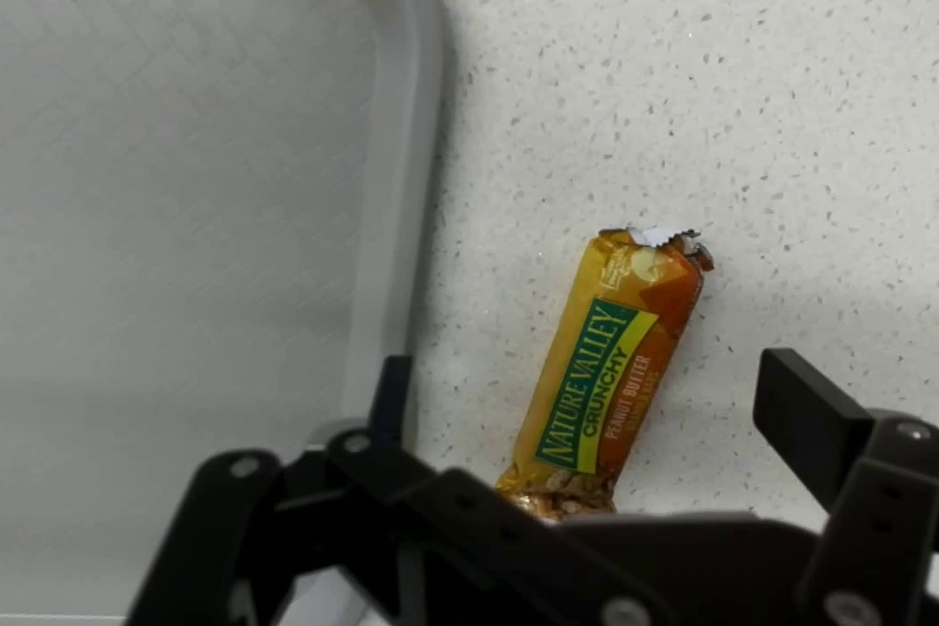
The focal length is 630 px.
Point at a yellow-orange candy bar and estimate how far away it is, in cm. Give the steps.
Location: (637, 283)
Edge pixels: (550, 347), (655, 390)
Apparent size = √((655 - 550)² + (390 - 347)²) = 113 px
Actual size ≈ 4.1 cm
Distance = focal length · actual size / apparent size = 630 · 4.1 / 113 = 22.9 cm
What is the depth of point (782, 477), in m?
0.29
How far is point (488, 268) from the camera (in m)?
0.24
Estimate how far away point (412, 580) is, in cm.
9.5
